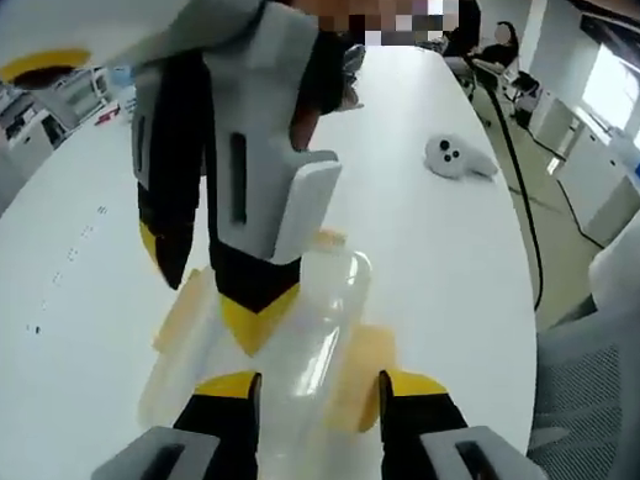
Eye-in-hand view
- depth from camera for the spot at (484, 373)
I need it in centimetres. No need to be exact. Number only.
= 18
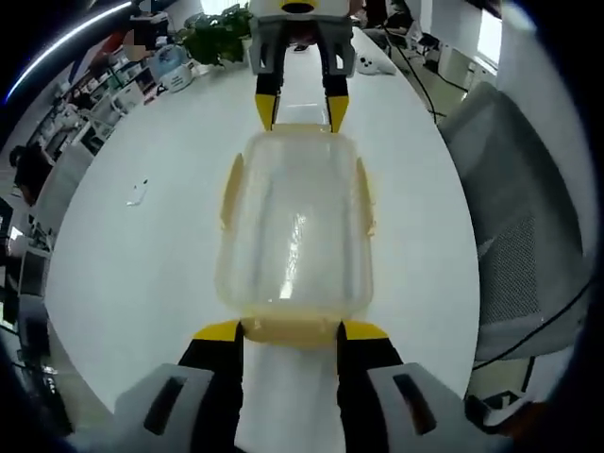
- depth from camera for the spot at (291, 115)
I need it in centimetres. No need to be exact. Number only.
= 34
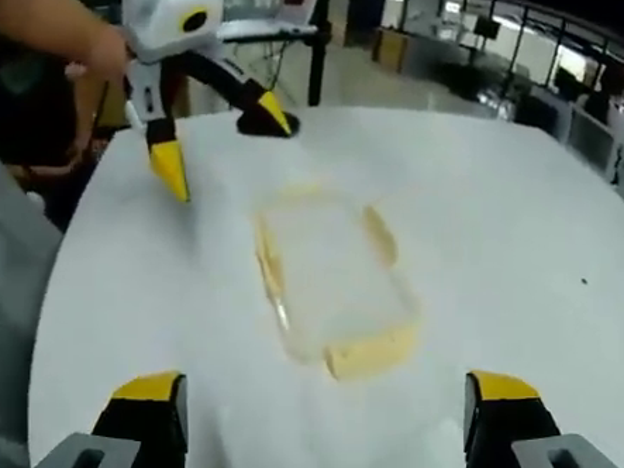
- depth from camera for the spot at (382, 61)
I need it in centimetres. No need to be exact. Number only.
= 448
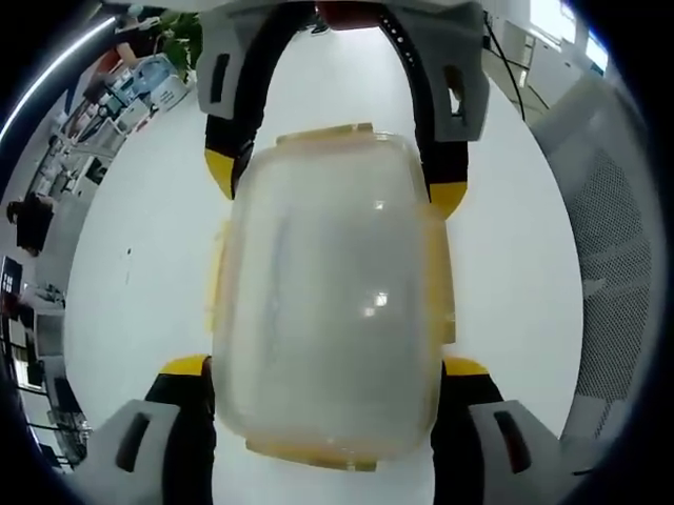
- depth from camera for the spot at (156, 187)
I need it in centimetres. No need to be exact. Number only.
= 28
